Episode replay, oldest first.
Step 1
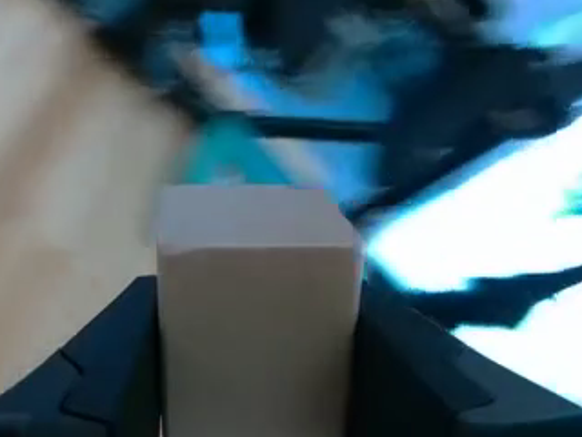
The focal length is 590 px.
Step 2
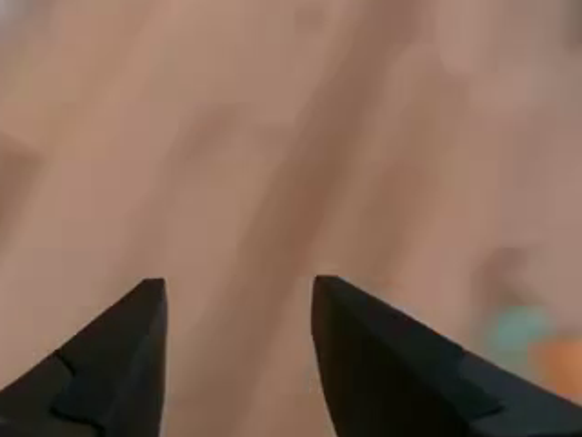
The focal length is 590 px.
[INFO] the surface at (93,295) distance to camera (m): 0.238
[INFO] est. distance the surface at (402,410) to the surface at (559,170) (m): 0.352
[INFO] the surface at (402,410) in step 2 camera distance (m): 0.075
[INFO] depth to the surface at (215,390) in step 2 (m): 0.256
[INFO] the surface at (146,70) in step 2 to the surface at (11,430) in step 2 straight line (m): 0.254
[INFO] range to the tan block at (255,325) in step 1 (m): 0.086
